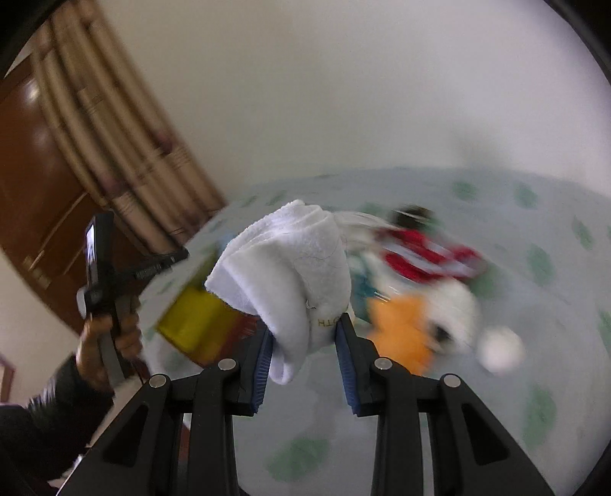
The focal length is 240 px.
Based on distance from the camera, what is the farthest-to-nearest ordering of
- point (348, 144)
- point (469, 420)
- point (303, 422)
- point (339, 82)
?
point (348, 144) > point (339, 82) > point (303, 422) > point (469, 420)

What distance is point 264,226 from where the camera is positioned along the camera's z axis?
0.353ft

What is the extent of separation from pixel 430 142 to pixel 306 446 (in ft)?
1.65

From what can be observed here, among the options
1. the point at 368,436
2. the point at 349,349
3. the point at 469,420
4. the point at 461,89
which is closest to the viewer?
the point at 469,420

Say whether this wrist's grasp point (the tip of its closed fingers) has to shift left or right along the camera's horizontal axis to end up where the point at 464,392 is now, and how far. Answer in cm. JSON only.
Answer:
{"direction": "right", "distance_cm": 5.0}

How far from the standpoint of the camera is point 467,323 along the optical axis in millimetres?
163

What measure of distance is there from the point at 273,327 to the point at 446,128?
438mm

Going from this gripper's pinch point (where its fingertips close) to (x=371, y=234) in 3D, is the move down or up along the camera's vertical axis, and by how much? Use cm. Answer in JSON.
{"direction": "up", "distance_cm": 7.0}

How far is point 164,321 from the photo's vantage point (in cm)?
37.0

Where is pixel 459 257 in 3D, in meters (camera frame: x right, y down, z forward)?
(0.163, -0.002, 0.207)

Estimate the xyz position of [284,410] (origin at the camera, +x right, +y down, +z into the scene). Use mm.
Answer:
(-20, 159, 209)

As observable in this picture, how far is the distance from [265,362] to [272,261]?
42mm

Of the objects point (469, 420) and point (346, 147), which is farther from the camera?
point (346, 147)

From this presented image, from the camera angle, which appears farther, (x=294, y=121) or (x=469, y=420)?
(x=294, y=121)

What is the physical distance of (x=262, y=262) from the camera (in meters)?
0.10

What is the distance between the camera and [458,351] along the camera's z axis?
175 mm

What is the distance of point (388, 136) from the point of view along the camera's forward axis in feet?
1.34

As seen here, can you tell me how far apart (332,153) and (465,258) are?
420 mm

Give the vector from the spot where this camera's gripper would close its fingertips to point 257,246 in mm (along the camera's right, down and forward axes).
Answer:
(-20, -42, -32)

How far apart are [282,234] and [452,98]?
406 millimetres

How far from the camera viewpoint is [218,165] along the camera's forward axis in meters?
0.85

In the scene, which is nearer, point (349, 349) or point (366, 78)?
point (349, 349)

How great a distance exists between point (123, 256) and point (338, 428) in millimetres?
1037

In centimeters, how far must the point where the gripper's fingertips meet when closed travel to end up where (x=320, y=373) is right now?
13.0

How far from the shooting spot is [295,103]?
461 millimetres

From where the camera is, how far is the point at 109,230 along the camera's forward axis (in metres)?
0.22

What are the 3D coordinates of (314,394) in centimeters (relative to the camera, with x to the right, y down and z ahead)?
(1.1, 13.8, 21.1)
